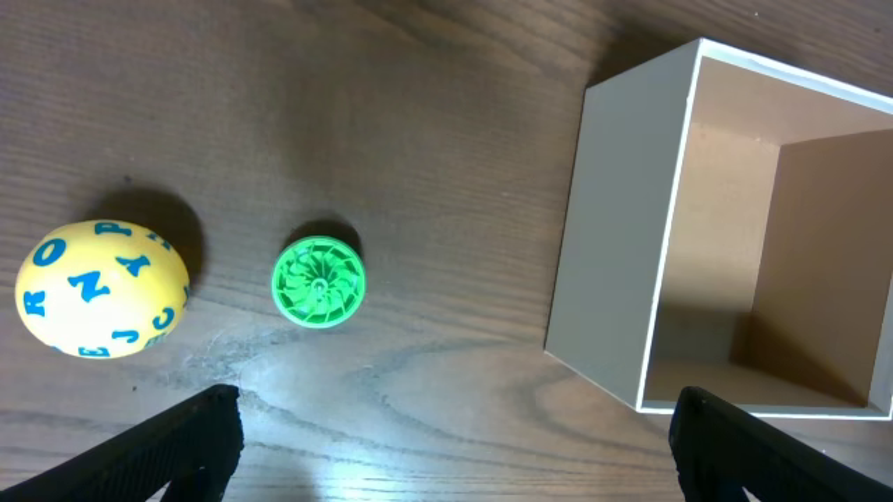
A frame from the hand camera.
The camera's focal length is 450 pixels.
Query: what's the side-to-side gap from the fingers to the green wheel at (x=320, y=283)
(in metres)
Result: Roughly 0.07 metres to the left.
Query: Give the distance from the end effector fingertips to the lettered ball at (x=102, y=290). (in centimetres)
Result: Looks like 17 centimetres.
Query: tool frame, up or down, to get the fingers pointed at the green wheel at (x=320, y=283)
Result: You'd move down.
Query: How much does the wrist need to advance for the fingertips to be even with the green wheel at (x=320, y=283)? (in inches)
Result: Estimated 6 inches.
